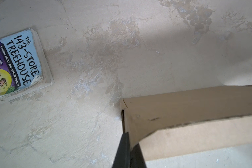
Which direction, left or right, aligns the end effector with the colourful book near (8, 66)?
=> left
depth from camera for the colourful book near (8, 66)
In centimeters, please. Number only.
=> 23.7
